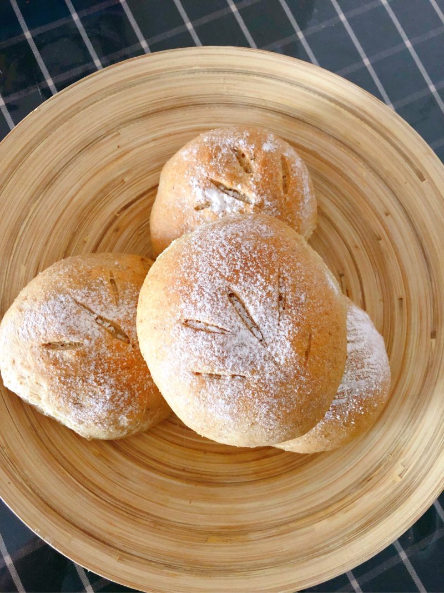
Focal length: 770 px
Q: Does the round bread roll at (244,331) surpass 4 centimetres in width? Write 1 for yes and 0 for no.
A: 1
